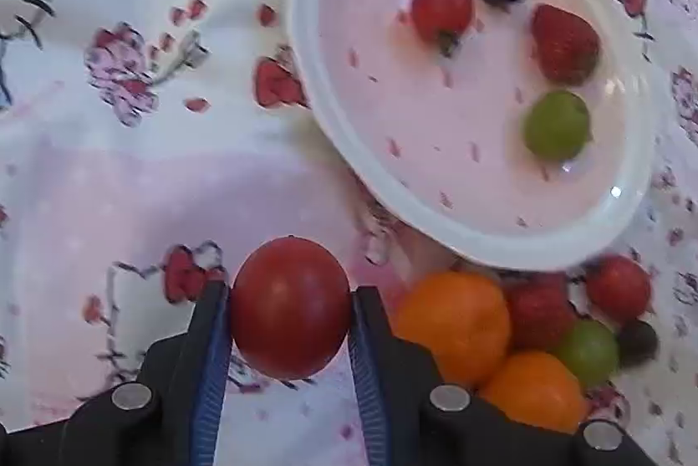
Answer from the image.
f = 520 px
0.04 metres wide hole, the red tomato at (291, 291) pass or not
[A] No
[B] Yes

B

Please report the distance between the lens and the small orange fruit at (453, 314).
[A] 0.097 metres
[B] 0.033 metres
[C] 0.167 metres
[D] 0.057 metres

C

